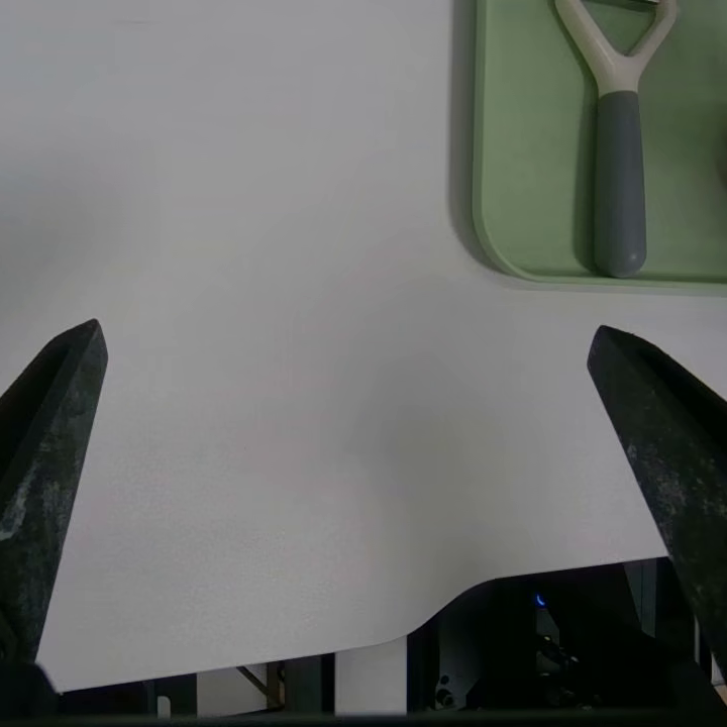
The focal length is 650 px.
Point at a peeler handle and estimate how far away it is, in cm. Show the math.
Position in the image: (617, 190)
Endpoints: (619, 91), (619, 277)
Span in pixels = 277 - 91 = 186 px
Real span ≈ 8.6 cm
Distance from the camera = focal length * real span / span in pixels = 650 * 8.6 / 186 = 30.1 cm
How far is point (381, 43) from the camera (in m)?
0.280
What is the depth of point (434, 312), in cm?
29.4
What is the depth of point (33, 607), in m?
0.087
